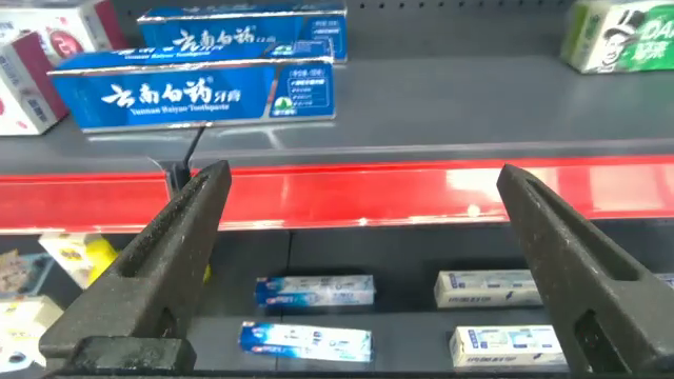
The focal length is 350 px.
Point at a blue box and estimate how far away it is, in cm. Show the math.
Position in the image: (164, 87)
Opposite edges: (59, 92), (331, 79)
Apparent span = sqrt((331 - 59)^2 + (92 - 79)^2) = 272 px
Actual span ≈ 18.0 cm
Distance from the camera = focal length * actual span / apparent span = 350 * 18.0 / 272 = 23.2 cm
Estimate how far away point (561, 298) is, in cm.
9.0
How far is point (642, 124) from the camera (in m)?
0.24
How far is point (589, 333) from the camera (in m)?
0.08
